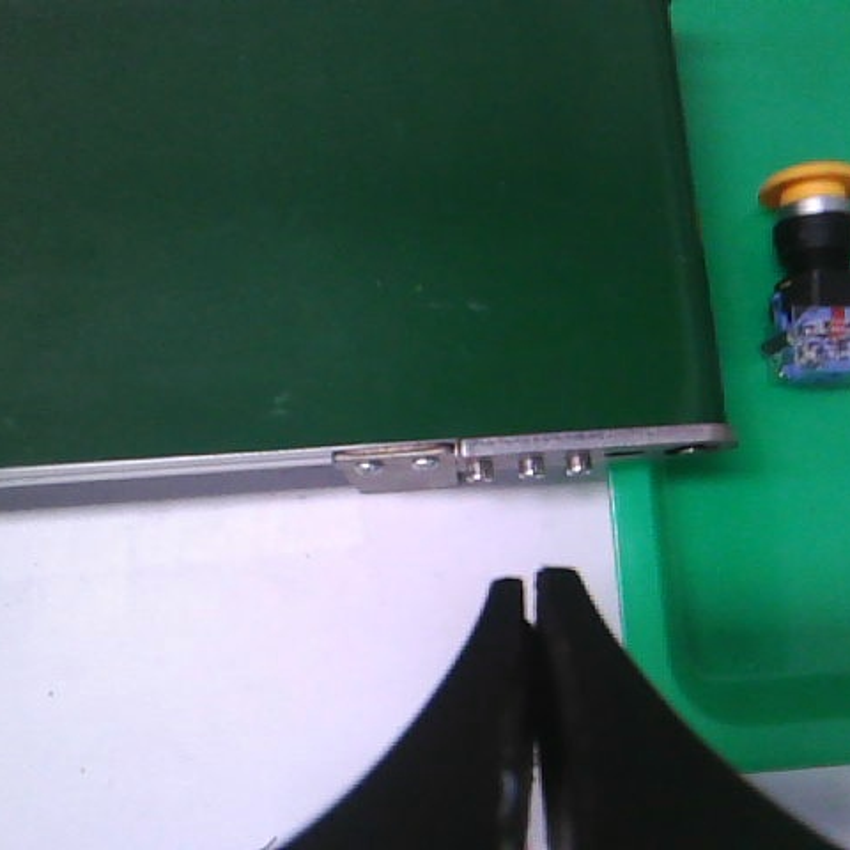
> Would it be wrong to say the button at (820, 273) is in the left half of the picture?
yes
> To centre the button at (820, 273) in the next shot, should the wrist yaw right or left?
right
